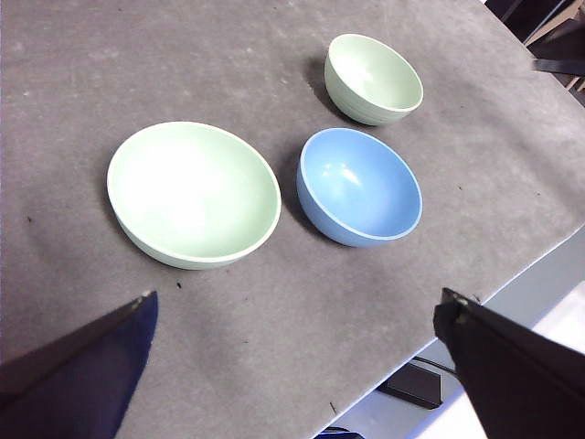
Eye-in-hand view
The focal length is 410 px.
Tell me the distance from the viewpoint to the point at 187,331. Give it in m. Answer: That's 0.326 m.
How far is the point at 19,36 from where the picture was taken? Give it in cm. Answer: Around 41.3 cm.
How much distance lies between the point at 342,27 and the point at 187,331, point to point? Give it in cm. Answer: Somewhere around 54.6 cm.
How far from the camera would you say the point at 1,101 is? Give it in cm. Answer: The depth is 36.9 cm.
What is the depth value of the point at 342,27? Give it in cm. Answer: Roughly 66.8 cm from the viewpoint.
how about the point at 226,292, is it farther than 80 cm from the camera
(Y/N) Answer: N
